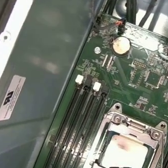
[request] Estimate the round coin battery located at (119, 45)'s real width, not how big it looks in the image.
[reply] 0.8 inches
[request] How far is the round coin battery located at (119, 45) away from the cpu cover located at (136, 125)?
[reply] 3.6 inches
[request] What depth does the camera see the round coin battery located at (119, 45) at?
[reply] 9.1 inches
